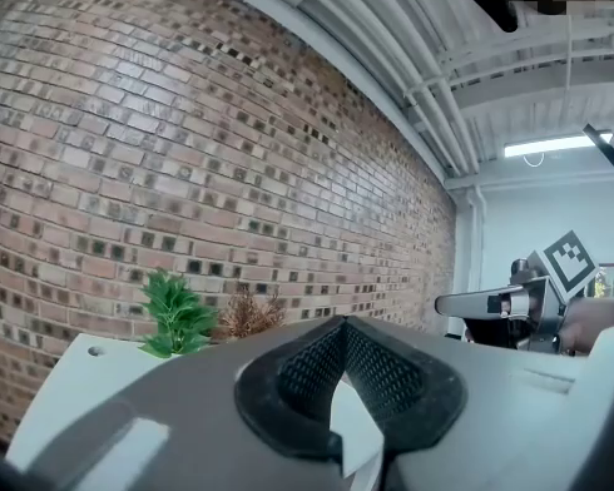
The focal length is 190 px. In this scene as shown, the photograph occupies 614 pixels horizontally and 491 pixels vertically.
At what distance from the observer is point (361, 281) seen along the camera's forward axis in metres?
1.135

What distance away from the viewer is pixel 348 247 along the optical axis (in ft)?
3.461

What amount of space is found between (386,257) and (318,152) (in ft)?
2.850

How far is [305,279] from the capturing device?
89.8 cm

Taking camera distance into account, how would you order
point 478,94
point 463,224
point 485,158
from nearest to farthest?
point 478,94
point 485,158
point 463,224

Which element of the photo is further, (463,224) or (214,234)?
(463,224)

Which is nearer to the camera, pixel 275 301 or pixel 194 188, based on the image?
pixel 194 188

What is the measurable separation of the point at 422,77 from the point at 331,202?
1.250 meters

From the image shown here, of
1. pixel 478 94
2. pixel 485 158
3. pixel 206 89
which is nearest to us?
pixel 206 89

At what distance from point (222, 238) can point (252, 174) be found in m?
0.274

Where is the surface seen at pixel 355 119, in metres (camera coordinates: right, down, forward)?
(0.294, -0.827, 1.052)

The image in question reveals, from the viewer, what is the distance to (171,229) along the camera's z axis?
0.580 m

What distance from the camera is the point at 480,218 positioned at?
6.900 ft

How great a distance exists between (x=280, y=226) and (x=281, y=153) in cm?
32.4

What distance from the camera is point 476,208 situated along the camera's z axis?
216.2 centimetres

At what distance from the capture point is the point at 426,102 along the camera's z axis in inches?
42.83

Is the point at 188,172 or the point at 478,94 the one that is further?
the point at 478,94

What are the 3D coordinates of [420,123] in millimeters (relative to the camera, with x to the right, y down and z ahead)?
(1151, -1283, 1506)

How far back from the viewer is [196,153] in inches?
23.57

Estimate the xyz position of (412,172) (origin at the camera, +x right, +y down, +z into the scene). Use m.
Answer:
(0.999, -0.701, 1.537)

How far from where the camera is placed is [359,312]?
1.132 meters

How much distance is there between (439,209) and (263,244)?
2.275m

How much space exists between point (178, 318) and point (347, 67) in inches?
65.02
